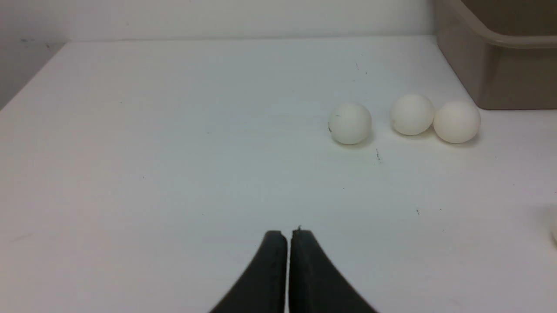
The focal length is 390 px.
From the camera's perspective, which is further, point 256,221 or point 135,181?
point 135,181

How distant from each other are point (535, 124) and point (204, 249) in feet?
1.121

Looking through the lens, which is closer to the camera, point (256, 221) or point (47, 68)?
point (256, 221)

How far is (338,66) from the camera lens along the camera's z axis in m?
0.490

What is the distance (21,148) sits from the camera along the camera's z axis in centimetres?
37.2

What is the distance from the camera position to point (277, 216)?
307mm

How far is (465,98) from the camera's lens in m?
0.428

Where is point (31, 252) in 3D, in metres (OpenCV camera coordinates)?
(-0.178, 0.066, 0.284)

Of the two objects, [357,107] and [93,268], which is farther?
[357,107]

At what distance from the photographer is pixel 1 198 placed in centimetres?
32.5

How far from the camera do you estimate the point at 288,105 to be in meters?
0.425

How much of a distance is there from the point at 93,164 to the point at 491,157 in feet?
1.174

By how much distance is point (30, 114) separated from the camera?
416mm

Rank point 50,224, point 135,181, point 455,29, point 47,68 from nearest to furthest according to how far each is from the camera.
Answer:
1. point 50,224
2. point 135,181
3. point 455,29
4. point 47,68

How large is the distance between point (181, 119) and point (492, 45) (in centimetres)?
30.0

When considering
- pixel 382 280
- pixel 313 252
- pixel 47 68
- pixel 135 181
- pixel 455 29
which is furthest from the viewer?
pixel 47 68

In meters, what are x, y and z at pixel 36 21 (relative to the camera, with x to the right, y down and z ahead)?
(-0.325, -0.188, 0.526)

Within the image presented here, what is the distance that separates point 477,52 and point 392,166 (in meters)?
0.141

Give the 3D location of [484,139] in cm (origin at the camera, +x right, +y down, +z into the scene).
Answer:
(19.4, -2.1, 37.5)

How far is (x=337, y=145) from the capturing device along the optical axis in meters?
0.373

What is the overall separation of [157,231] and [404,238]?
0.604ft

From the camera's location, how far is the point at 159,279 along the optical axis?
0.875ft

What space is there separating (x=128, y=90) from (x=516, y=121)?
16.39 inches
